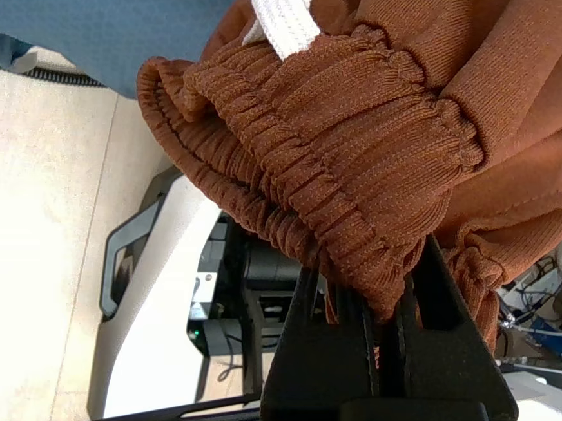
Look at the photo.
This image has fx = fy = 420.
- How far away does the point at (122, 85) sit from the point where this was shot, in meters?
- 0.315 m
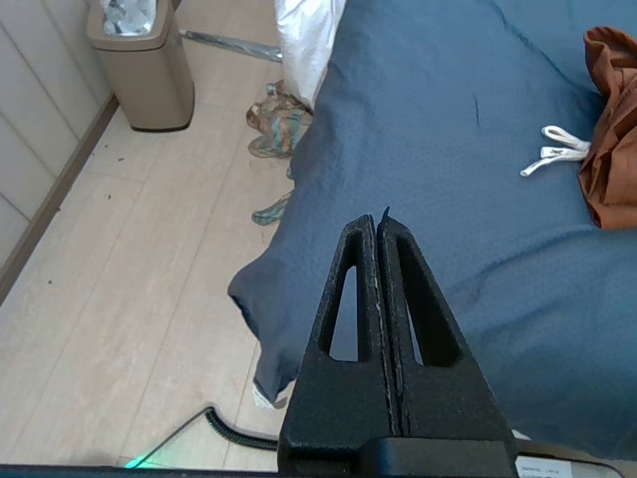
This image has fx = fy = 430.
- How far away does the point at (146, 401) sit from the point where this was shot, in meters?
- 0.899 m
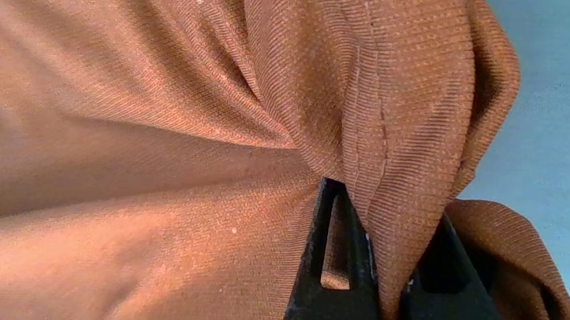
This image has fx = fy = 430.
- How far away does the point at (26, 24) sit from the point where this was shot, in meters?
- 0.168 m
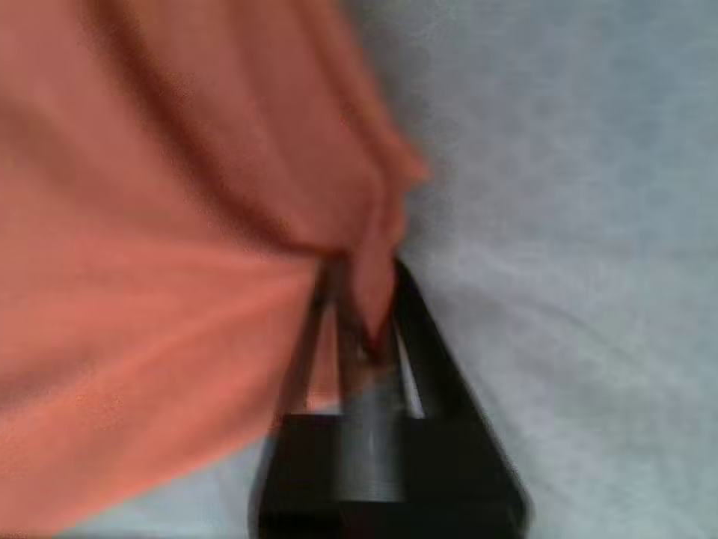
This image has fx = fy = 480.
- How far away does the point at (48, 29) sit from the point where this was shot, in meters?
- 0.081 m
